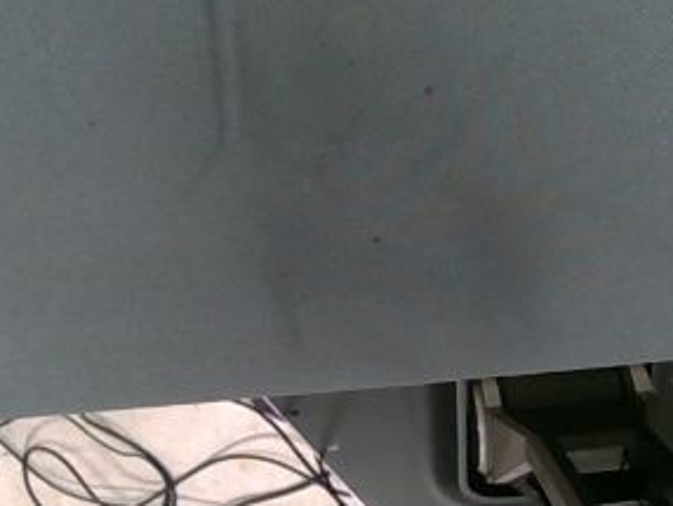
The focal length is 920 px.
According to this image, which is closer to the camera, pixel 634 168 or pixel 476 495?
pixel 634 168

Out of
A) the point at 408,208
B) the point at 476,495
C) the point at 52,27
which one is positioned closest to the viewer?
the point at 52,27

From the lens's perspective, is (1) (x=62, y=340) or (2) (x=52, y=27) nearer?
(2) (x=52, y=27)

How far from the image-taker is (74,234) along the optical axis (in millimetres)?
223

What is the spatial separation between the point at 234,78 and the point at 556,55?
0.072 metres

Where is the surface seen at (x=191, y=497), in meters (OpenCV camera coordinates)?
(-0.215, 0.363, 1.331)

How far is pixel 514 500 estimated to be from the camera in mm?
952

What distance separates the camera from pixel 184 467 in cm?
130.7

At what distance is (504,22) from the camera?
8.15 inches

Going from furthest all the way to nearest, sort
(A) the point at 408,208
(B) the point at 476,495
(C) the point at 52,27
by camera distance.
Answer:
(B) the point at 476,495 → (A) the point at 408,208 → (C) the point at 52,27

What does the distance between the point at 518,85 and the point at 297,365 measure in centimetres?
8.9

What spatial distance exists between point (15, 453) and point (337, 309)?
116.1 cm

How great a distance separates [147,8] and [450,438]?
78.2 cm

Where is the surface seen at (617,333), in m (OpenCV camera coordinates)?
(0.075, 0.021, 0.241)

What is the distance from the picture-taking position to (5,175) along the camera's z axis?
21.6cm

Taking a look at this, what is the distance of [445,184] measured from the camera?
0.222 metres

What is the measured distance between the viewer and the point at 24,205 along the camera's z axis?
0.721 ft

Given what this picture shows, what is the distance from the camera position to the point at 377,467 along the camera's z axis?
947 mm

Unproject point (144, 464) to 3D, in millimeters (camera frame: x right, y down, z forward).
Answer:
(-274, 303, 1291)

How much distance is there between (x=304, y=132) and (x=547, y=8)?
0.060 m

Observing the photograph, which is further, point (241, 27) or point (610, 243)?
point (610, 243)

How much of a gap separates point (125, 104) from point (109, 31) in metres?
0.016

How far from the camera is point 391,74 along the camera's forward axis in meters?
0.211
